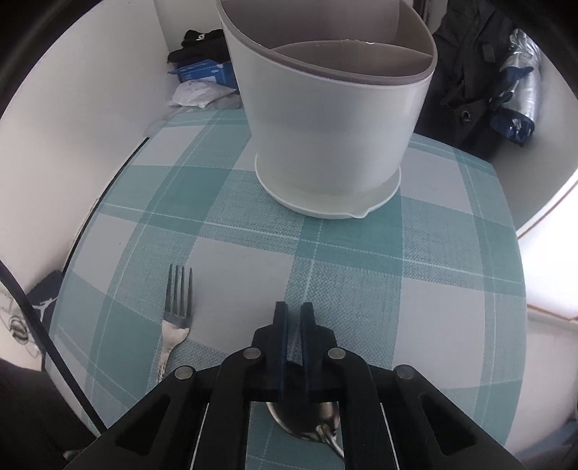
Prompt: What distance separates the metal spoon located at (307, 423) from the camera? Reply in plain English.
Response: Relative to the camera, the metal spoon located at (307, 423) sits at a depth of 8.8 cm.

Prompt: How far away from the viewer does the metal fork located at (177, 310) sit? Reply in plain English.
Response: The camera sees the metal fork located at (177, 310) at a depth of 12.6 cm.

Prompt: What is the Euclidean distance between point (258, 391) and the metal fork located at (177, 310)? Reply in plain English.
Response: The straight-line distance between point (258, 391) and the metal fork located at (177, 310) is 8.9 cm.

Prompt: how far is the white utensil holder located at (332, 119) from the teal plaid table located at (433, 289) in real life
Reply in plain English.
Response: Measured point to point, the teal plaid table located at (433, 289) and the white utensil holder located at (332, 119) are 11.9 cm apart.

